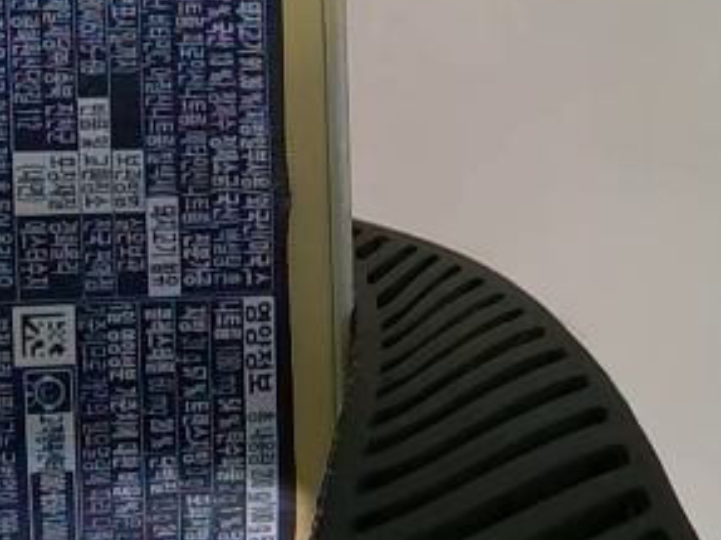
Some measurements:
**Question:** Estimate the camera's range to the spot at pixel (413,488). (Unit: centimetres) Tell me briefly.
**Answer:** Approximately 8.2 cm.

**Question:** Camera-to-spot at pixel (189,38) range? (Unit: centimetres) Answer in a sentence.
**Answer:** It's roughly 10.3 cm from the lens.

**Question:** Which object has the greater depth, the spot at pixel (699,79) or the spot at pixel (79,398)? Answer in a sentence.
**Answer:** The spot at pixel (699,79) is the farther one.

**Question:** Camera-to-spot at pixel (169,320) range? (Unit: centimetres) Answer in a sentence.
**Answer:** I'd estimate 10.3 cm.

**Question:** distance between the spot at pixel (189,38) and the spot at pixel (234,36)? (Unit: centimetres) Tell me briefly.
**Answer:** Close to 0.5 cm.

